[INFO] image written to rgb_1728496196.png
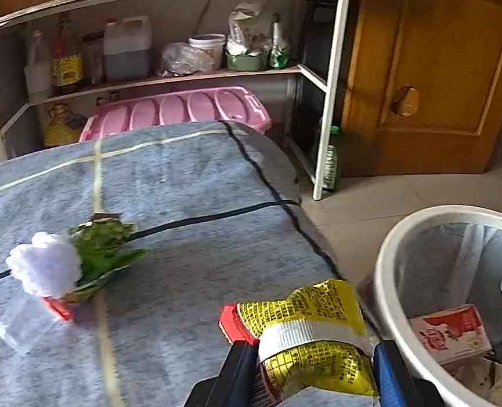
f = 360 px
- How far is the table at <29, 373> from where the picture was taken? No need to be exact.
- Approximately 17 centimeters
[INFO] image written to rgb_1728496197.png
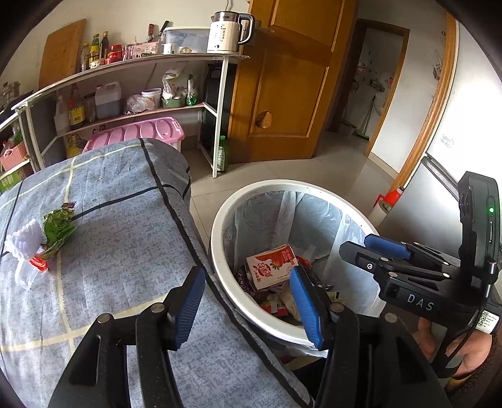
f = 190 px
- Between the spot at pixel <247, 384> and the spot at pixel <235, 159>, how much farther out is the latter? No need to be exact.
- Approximately 115 centimeters
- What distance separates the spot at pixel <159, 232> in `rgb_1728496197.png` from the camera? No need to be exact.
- Approximately 19 centimeters
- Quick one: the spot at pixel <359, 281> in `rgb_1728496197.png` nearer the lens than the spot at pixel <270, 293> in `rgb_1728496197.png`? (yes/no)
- Yes
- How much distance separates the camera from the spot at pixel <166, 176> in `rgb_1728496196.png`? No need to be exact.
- Approximately 35 centimeters
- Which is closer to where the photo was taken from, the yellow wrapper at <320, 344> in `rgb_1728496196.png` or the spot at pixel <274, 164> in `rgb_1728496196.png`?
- The yellow wrapper at <320, 344> in `rgb_1728496196.png`
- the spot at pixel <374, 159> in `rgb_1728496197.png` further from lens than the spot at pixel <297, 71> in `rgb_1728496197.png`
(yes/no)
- Yes
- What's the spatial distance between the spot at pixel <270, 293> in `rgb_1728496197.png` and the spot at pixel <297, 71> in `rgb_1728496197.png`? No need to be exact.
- Approximately 126 centimeters
